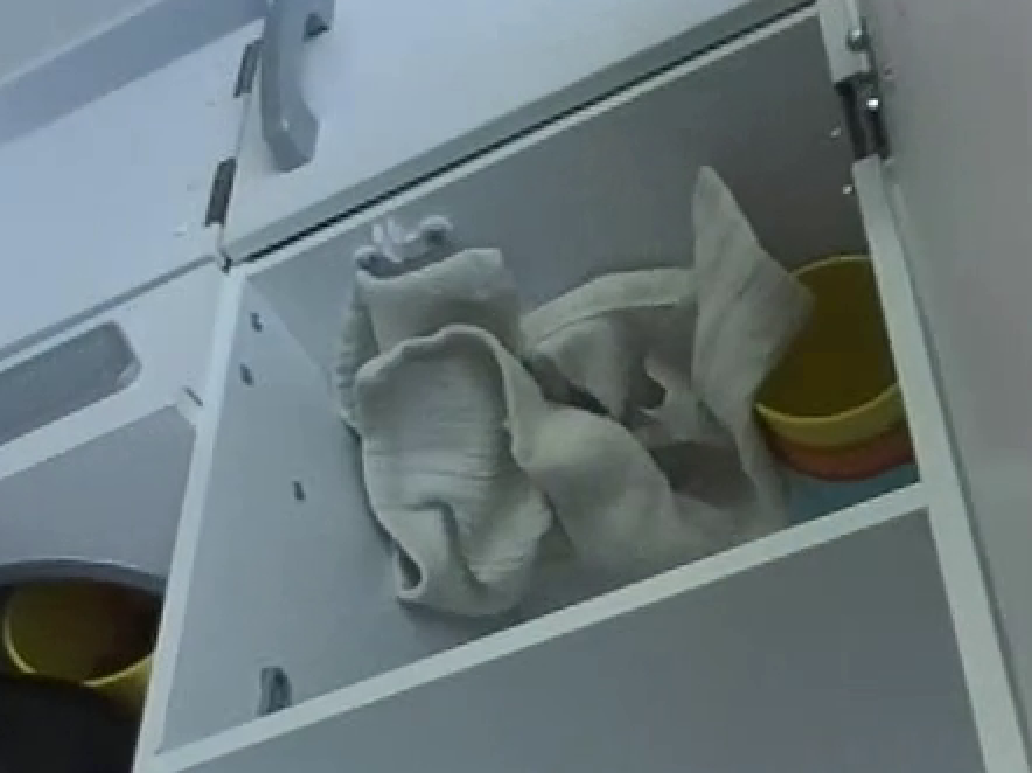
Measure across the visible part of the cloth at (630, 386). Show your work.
Real size ≈ 17.0 cm
Edge pixels: (362, 452), (784, 349)
Size in pixels = sqrt((784 - 362)^2 + (452 - 349)^2) = 434 px
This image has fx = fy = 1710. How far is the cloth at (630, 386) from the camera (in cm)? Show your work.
Depth = focal length * real size / size in pixels = 1710 * 17.0 / 434 = 67.0 cm
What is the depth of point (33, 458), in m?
0.653
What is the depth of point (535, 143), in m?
0.616
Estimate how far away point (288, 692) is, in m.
0.578
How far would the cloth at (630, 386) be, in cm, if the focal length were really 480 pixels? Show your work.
Depth = focal length * real size / size in pixels = 480 * 17.0 / 434 = 18.8 cm
